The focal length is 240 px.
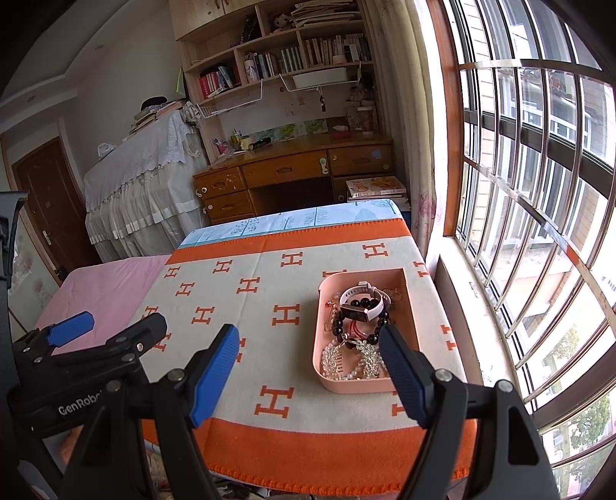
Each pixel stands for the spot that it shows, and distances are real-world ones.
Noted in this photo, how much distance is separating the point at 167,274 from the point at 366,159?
3.464ft

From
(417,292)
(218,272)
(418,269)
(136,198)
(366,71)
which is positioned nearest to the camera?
(417,292)

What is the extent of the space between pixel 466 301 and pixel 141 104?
240.9 centimetres

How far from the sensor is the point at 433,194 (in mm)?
723

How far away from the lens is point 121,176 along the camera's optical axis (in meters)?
1.341

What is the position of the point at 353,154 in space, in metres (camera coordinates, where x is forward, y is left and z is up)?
(1.109, -0.229, 0.573)

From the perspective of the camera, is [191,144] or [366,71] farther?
[191,144]

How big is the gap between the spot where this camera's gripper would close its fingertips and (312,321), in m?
0.244

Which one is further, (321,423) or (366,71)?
(366,71)

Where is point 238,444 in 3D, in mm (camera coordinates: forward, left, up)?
(227, 90, -229)

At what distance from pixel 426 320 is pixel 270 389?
0.819 feet

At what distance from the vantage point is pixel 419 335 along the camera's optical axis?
0.992 feet

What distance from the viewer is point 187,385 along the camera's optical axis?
7.1 cm

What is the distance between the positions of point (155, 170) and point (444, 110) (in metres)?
1.665

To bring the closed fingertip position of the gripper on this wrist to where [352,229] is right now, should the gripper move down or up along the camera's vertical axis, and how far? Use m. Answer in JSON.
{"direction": "up", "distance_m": 0.121}

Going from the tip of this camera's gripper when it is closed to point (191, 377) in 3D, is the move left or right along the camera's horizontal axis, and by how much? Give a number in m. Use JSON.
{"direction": "left", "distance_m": 0.045}

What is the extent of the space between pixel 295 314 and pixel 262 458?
23.4cm

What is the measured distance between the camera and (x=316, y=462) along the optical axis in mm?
199

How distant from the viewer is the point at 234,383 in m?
0.302

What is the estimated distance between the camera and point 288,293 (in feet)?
1.404

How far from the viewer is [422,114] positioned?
0.572 meters

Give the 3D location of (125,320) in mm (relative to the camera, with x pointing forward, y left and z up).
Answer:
(644, 663, -203)

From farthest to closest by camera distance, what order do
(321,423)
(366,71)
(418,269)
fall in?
1. (366,71)
2. (418,269)
3. (321,423)

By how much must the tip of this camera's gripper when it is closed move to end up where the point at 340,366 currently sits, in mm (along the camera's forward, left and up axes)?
(164, -42, -100)

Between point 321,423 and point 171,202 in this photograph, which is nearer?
point 321,423

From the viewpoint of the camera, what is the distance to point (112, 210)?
4.635 ft

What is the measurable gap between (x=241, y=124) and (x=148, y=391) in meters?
1.892
